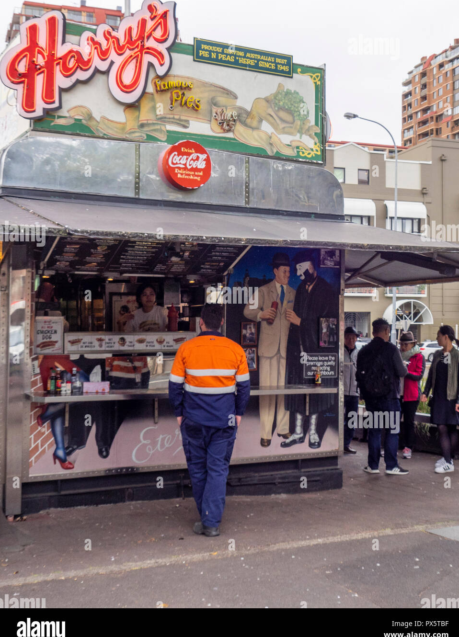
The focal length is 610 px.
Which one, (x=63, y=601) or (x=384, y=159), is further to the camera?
(x=384, y=159)

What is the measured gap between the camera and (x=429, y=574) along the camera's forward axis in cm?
468

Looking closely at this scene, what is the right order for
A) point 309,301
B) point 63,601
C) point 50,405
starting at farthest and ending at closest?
point 309,301, point 50,405, point 63,601

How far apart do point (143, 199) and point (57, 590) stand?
3983 mm

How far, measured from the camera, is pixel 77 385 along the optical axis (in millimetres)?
6258

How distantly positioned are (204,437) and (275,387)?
1574 mm

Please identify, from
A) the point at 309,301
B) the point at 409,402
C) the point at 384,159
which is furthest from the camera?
the point at 384,159

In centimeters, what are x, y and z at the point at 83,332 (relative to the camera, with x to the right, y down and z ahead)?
(-157, 15, 659)

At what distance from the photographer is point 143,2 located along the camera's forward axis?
6884 mm

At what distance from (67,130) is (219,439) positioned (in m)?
3.58

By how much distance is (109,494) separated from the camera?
6.38 m

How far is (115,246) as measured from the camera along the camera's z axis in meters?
6.74

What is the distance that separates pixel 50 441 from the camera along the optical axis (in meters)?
6.11

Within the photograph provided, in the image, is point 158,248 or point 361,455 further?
point 361,455

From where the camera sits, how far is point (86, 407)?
6285mm

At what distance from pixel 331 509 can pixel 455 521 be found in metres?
1.24

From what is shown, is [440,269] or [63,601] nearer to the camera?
[63,601]

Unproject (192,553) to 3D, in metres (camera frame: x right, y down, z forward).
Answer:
(-0.31, 1.96, 5.09)

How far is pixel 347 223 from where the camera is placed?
301 inches

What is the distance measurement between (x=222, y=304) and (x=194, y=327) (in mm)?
605

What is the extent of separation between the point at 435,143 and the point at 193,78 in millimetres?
40670

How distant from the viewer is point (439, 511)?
21.1 ft

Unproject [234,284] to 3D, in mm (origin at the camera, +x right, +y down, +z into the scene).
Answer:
(58, -387, 7004)
